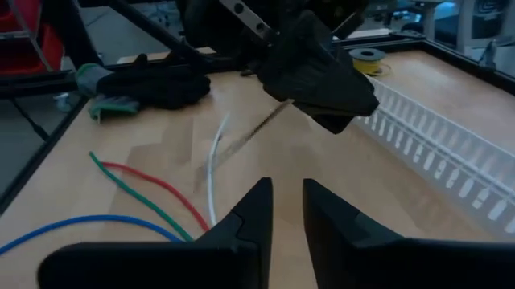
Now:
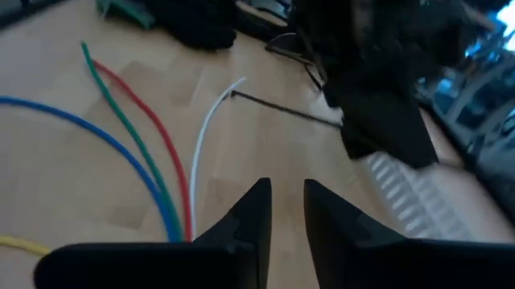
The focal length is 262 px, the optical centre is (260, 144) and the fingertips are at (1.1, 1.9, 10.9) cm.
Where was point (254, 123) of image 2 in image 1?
[253, 147]
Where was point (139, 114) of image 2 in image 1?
[153, 188]
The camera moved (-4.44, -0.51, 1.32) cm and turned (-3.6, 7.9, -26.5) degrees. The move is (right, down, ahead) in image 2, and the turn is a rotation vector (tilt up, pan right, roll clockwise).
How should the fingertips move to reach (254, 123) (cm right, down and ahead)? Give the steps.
In image 1: (253, 147)
Lens distortion: small
Corrected for the turn = (253, 147) rotated by (3.6, -7.9, 26.5) degrees = (221, 119)
Disparity in x = 221 − 254 = -33 px
Pixels from centre = 221 − 260 = -39 px
Depth = (focal length × move right − pixels from centre × move ahead) ÷ disparity = (262 × (-4.44) − (-39) × 1.32) ÷ (-33) = (-1163.28 − (-51.48)) ÷ (-33) = -1111.8 ÷ (-33) = 33.7 cm
Right of the camera = (x − centre x) × depth ÷ focal length = (254 − 260) × 33.7 ÷ 262 = -0.8 cm
Down from the camera = (y − centre y) × depth ÷ focal length = (123 − 144) × 33.7 ÷ 262 = -2.7 cm
Offset = (right, down, depth) − fingertips = (-0.8, -2.7, 33.7) − (1.1, 1.9, 10.9) = (-1.9, -4.6, 22.8) cm
If I closed now, would that point be between the fingertips? no
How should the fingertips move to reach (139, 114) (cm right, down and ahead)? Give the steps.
In image 1: (153, 188)
Lens distortion: small
Corrected for the turn = (153, 188) rotated by (3.6, -7.9, 26.5) degrees = (104, 110)
Disparity in x = 104 − 139 = -35 px
Pixels from centre = 104 − 260 = -156 px
Depth = (focal length × move right − pixels from centre × move ahead) ÷ disparity = (262 × (-4.44) − (-156) × 1.32) ÷ (-35) = (-1163.28 − (-205.92)) ÷ (-35) = -957.36 ÷ (-35) = 27.4 cm
Right of the camera = (x − centre x) × depth ÷ focal length = (139 − 260) × 27.4 ÷ 262 = -12.7 cm
Down from the camera = (y − centre y) × depth ÷ focal length = (114 − 144) × 27.4 ÷ 262 = -3.1 cm
Offset = (right, down, depth) − fingertips = (-12.7, -3.1, 27.4) − (1.1, 1.9, 10.9) = (-13.8, -5.0, 16.5) cm
If I closed now, would that point be between the fingertips? no
